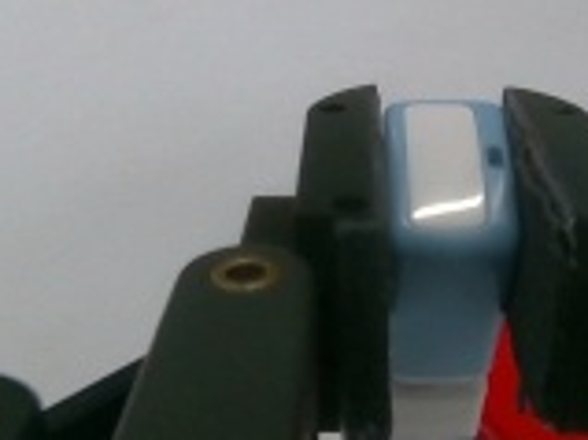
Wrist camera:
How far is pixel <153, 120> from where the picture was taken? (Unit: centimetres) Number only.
23.1
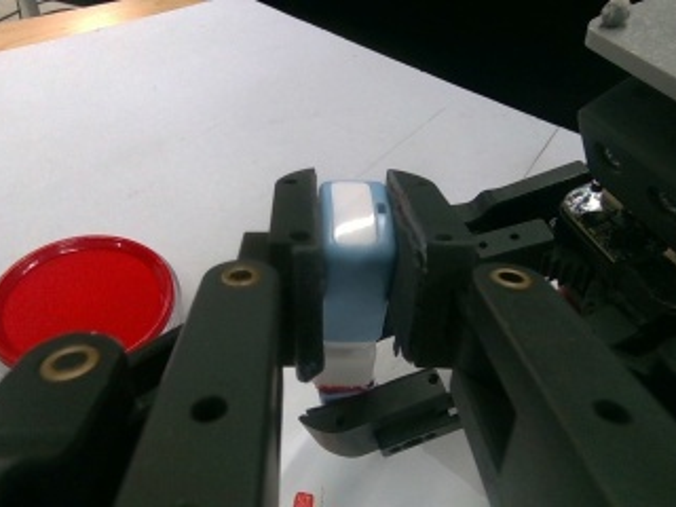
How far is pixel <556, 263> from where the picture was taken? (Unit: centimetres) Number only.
14.5
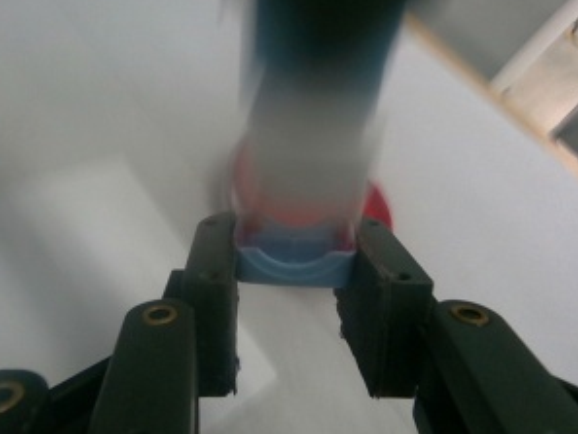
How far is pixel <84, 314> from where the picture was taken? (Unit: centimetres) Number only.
12.7
